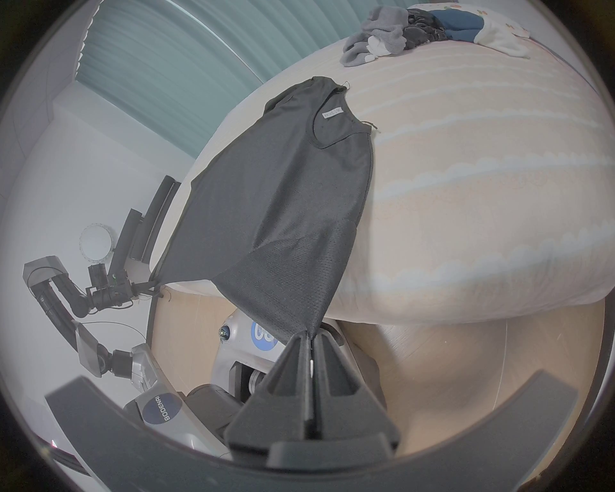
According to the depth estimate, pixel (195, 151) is 80.8 inches from the camera.
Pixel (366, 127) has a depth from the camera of 6.6 inches.
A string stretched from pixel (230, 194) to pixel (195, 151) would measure 107.9 inches.
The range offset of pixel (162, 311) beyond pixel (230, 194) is 49.9 inches.
